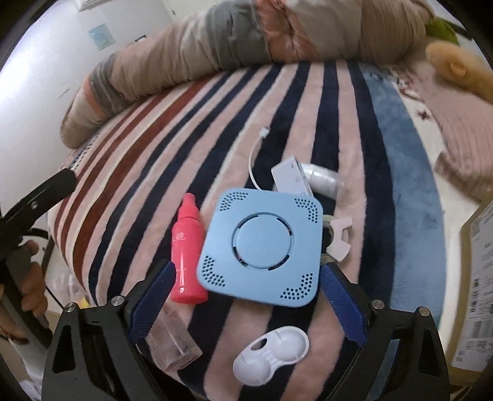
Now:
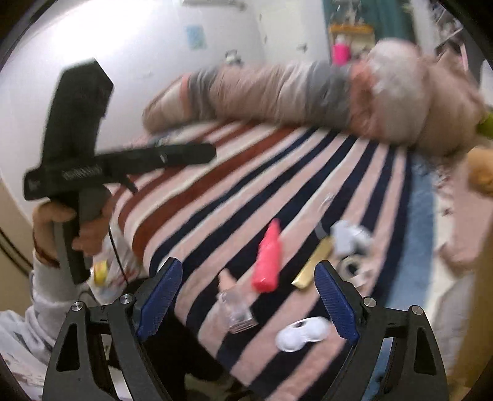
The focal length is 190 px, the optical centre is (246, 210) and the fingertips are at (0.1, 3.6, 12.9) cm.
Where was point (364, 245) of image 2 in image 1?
[328, 183]
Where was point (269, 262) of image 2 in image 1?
[186, 259]
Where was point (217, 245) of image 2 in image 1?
[134, 251]
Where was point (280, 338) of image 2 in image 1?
[241, 368]
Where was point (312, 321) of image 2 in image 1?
[279, 335]
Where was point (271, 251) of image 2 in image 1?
[185, 240]
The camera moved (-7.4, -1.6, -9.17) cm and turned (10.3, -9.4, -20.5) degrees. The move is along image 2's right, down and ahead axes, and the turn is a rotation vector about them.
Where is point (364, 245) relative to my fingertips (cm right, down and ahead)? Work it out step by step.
Same point in image 1: (328, 183)
Lens distortion: too large to triangulate
Depth by eye ~ 23.7 cm
Right of the camera ~ 17.3 cm
Down from the camera ~ 5.2 cm
From the fingertips = (right, down, depth) - fingertips = (17.3, 5.2, 23.7) - (0.1, 3.6, 12.9) = (17.2, 1.6, 10.8) cm
Is that point where the fingertips would close? no
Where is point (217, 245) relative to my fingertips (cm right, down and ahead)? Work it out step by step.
Same point in image 1: (134, 251)
Lens distortion: too large to triangulate
Depth by eye ~ 30.7 cm
Right of the camera ~ -4.7 cm
Down from the camera ~ 5.9 cm
From the fingertips = (right, down, depth) - fingertips = (-4.7, 5.9, 30.7) - (0.1, 3.6, 12.9) = (-4.8, 2.3, 17.8) cm
Is that point where the fingertips would close? no
